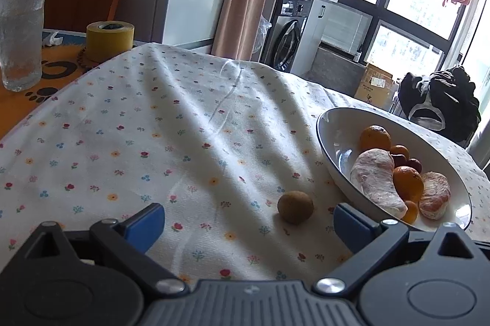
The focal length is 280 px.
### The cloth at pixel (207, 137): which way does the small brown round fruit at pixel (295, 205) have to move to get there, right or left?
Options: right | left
left

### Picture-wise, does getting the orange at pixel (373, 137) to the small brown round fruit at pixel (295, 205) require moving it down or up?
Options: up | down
down

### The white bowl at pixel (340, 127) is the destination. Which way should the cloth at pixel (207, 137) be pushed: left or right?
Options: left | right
right

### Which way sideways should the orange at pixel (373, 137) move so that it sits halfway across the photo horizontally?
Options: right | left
left

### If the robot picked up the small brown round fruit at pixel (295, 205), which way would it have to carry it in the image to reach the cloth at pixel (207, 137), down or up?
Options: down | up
up

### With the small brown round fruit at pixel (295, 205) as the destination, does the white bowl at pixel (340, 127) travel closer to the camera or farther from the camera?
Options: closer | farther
closer

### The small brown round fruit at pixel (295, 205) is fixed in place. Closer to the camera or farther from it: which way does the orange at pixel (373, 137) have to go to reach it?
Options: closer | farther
closer

